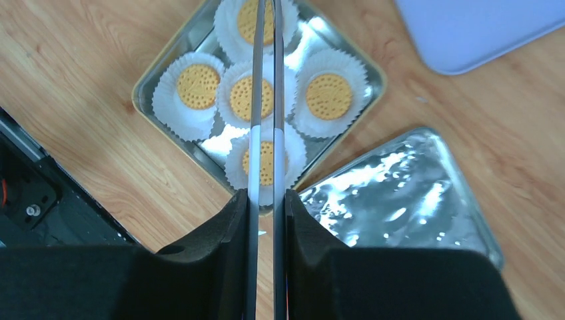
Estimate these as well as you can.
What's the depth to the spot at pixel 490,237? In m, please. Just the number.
0.313
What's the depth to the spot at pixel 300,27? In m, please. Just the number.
0.293
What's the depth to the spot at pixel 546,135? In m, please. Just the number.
0.301
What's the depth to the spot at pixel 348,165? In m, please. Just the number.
0.320
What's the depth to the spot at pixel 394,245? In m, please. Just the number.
0.326
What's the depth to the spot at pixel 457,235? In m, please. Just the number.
0.318
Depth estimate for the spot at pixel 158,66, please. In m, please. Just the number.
0.289
